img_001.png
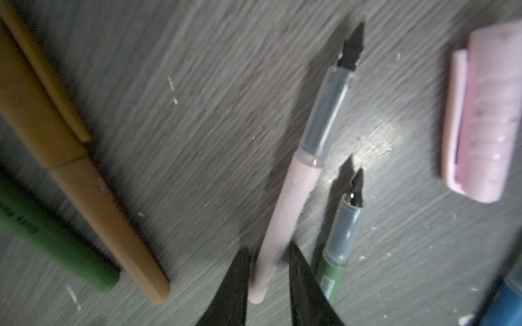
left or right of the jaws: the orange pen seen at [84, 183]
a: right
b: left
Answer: b
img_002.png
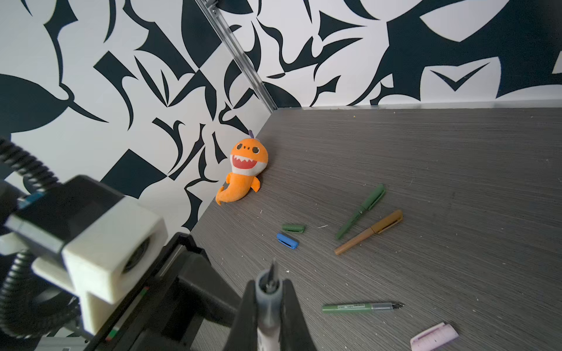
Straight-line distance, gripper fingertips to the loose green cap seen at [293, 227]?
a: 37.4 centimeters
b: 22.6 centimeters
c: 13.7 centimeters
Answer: a
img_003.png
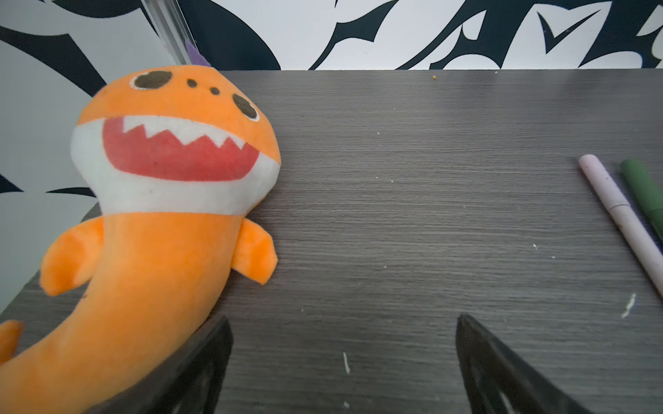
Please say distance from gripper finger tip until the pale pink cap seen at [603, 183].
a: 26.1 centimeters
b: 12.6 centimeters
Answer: a
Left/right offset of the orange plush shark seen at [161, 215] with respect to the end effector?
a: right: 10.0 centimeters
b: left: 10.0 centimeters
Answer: b
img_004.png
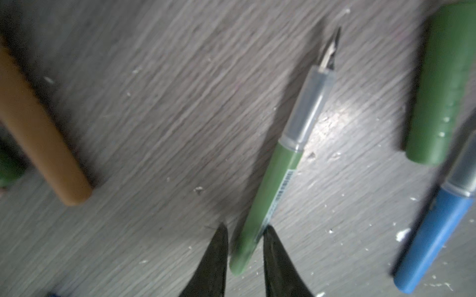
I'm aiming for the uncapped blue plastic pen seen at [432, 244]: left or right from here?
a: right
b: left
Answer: a
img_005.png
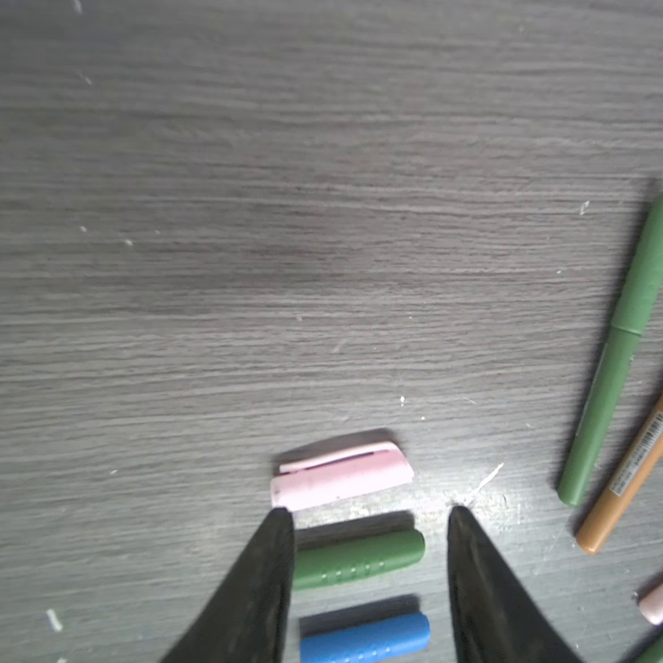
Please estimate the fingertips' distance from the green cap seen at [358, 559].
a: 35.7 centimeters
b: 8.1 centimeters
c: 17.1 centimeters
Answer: b
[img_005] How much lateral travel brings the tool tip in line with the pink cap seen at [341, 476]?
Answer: Left: 0.8 centimeters.
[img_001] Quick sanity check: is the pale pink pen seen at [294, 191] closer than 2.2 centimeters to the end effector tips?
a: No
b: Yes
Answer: a
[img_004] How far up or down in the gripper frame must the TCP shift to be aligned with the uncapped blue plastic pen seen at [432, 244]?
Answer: Down: 0.9 centimeters.
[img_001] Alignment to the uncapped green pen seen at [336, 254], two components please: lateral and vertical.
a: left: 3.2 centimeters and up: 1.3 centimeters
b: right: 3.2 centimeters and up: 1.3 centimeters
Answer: b
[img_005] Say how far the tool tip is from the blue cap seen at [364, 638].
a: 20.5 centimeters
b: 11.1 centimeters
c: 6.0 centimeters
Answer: b
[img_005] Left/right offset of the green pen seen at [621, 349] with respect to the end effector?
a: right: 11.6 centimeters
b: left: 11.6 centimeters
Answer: a
